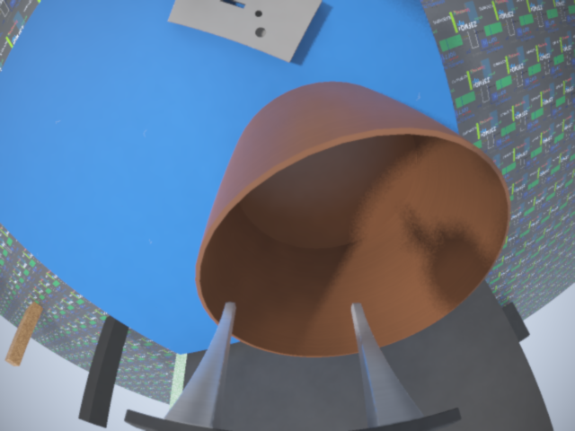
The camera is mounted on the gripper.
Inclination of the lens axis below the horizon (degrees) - 52 degrees
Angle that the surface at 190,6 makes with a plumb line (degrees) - 90 degrees
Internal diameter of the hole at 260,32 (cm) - 0.9 cm
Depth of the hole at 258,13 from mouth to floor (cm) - 0.8 cm
